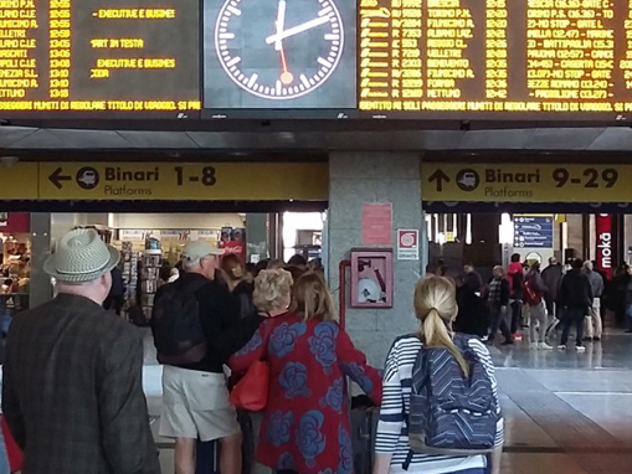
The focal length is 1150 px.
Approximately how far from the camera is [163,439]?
10.5 metres

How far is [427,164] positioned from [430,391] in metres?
7.13

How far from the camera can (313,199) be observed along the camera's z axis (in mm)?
11543

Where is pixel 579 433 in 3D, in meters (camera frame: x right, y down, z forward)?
(2.53, 1.89, 11.09)

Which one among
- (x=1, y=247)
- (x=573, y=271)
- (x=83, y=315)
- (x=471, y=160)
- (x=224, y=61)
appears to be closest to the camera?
(x=83, y=315)

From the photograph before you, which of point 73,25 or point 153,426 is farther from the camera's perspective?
point 153,426

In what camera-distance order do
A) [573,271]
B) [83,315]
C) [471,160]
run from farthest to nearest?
[573,271]
[471,160]
[83,315]

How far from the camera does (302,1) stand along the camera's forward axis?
7.85m

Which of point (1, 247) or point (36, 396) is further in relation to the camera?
point (1, 247)

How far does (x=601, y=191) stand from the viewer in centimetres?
1124

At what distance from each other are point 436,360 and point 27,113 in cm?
465

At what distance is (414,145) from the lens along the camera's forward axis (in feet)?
33.1

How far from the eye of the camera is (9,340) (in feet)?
12.4

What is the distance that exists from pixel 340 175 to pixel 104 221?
16952 millimetres

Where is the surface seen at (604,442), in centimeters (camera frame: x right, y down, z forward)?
(266, 190, 1066)

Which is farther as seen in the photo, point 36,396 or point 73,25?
point 73,25

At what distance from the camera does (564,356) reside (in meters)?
19.1

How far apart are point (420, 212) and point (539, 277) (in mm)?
12095

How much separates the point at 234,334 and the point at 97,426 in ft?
10.6

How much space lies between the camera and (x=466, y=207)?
12376 millimetres

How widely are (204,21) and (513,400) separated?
289 inches

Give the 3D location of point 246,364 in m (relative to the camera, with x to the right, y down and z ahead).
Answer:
(-0.37, 0.69, 6.22)

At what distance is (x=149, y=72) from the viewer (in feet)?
25.9
